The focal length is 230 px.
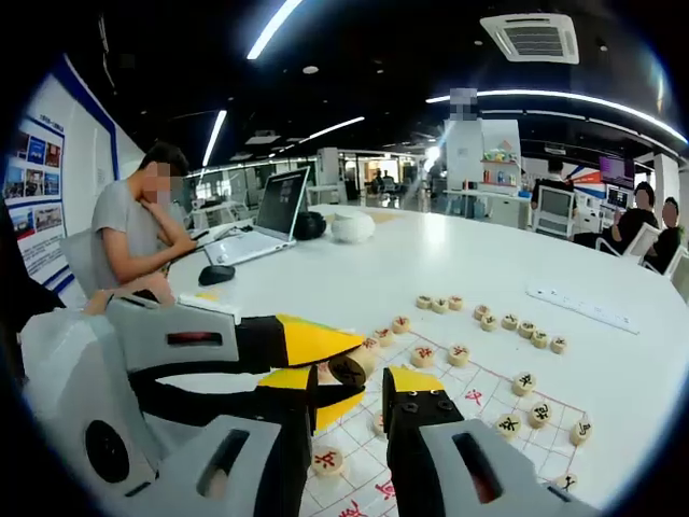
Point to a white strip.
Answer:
(581, 307)

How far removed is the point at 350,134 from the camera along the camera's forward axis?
534.3 centimetres

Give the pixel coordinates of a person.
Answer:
(135, 221)

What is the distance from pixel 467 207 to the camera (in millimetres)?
3714

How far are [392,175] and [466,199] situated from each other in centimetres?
256.4

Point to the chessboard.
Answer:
[487, 406]

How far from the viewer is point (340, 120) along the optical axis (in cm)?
450.0

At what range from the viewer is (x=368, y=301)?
37.3 cm

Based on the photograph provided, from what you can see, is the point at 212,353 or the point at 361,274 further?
the point at 361,274

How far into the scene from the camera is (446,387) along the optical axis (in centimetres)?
19.2

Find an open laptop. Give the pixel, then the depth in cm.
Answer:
[275,209], 79.3 cm

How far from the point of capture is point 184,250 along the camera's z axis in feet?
2.34

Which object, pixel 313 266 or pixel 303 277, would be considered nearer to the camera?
pixel 303 277

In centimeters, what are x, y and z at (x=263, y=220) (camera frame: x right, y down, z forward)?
(-35.0, -16.0, 85.9)

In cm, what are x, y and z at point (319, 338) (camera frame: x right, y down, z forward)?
(-1.5, 3.7, 10.1)

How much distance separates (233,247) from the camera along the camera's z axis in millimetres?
703

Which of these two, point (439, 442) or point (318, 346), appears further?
point (318, 346)

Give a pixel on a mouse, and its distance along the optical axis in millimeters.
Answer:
(215, 273), 467 millimeters

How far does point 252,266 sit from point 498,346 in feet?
1.84

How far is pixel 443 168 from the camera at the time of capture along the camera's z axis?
15.861ft

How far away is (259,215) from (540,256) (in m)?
1.03

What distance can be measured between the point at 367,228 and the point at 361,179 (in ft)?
17.84
